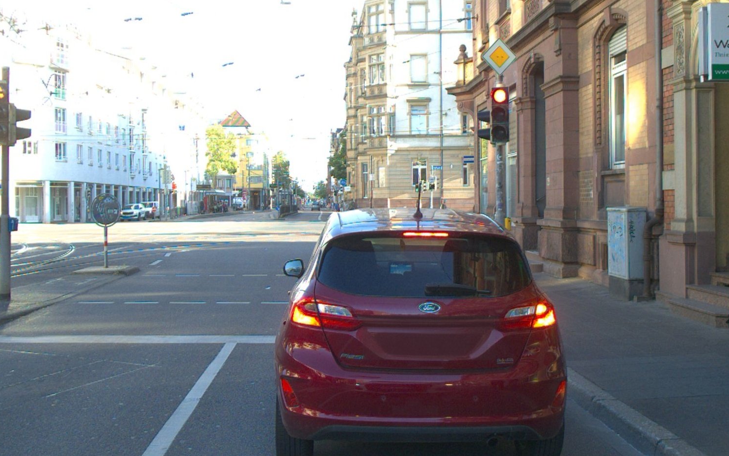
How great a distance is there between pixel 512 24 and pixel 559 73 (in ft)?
13.1

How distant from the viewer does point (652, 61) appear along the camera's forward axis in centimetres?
1124

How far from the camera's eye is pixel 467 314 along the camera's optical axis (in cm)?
420

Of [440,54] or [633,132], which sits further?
[440,54]

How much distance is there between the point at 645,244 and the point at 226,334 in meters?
6.04

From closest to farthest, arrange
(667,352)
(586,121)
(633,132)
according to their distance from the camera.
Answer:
(667,352)
(633,132)
(586,121)

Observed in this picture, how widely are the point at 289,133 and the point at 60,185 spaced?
4034 cm

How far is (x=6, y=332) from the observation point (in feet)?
30.8

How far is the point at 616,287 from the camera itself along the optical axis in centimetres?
1173

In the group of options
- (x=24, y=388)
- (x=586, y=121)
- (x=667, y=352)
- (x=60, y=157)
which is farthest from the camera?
(x=60, y=157)

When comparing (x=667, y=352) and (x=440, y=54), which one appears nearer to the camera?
(x=667, y=352)

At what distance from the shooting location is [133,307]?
38.0 feet

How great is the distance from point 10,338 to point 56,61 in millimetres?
62906

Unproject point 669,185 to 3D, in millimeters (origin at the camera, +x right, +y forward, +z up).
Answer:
(4193, 10802, 558)

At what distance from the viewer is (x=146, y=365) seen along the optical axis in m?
7.50

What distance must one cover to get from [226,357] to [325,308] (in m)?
3.95

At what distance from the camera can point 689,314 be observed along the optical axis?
9.48m

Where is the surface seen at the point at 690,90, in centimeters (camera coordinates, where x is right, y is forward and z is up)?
(420, 1006, 168)

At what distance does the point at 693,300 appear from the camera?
971cm

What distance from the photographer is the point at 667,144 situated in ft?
35.6

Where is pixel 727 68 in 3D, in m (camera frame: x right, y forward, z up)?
(3.49, 7.51, 1.46)

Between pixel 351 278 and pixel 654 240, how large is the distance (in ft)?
26.7

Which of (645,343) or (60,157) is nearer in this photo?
(645,343)
